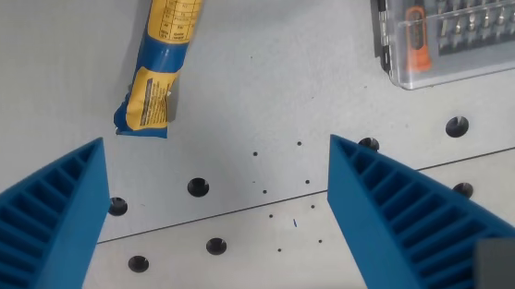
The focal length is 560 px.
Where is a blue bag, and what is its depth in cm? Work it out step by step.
Location: (167, 28)
Edges: (148, 22), (193, 34)
Apparent size = √((193 − 148)² + (34 − 22)²) = 47 px
True size ≈ 3.1 cm
Distance from the camera = focal length × true size / apparent size = 560 × 3.1 / 47 = 36.9 cm
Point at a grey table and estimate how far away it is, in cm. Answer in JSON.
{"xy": [16, 36], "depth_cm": 40.5}
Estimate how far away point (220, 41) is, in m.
0.411
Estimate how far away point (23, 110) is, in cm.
43.0
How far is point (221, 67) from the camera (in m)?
0.420
